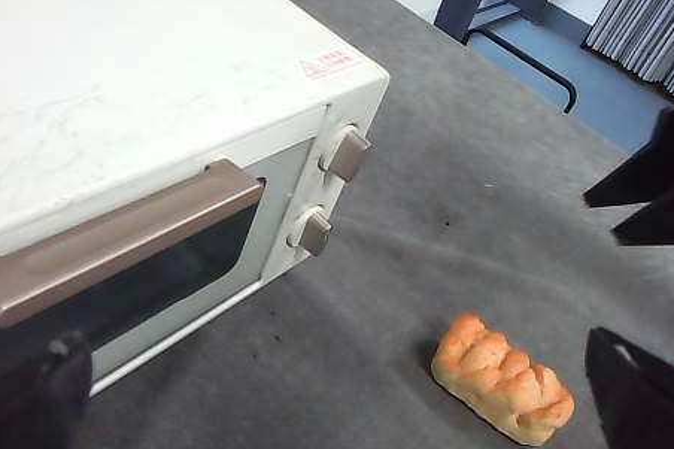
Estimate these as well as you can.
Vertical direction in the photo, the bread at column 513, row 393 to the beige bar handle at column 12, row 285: up.
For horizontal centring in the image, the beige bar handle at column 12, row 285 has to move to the right.
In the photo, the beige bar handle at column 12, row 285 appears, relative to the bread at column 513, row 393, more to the left.
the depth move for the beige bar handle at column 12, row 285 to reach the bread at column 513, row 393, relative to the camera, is farther
